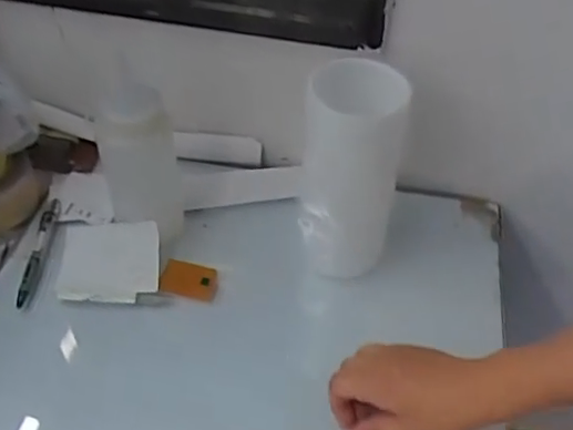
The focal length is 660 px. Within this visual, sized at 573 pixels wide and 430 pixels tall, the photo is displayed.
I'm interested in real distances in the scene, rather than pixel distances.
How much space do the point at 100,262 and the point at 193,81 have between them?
22.4 cm

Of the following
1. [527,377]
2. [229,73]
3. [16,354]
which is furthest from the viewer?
[229,73]

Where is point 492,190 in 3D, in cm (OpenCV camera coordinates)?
(24.2, -2.9, 75.8)

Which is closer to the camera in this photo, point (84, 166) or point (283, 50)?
point (283, 50)

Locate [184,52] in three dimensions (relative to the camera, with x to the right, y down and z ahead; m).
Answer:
(-0.108, -0.173, 0.703)

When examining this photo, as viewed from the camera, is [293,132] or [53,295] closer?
[53,295]

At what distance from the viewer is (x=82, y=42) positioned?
0.73 metres

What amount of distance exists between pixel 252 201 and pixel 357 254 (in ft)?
0.47

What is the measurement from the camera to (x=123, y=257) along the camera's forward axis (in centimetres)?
65.9

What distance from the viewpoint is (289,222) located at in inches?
28.10

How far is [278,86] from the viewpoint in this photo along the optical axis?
0.73m

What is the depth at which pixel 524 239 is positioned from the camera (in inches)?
30.77

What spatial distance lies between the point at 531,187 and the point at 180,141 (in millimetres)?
413

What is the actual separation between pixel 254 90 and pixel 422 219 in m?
0.24

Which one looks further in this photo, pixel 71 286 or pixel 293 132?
pixel 293 132

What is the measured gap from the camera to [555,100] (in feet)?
1.80

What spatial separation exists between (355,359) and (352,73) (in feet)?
0.79

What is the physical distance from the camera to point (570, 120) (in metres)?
0.55

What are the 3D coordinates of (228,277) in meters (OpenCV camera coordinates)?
(-0.058, 0.063, 0.663)

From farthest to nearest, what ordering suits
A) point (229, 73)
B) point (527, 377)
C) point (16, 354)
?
point (229, 73), point (16, 354), point (527, 377)

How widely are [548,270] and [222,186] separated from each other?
408 millimetres

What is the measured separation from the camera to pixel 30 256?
26.96 inches

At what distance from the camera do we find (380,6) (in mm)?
629
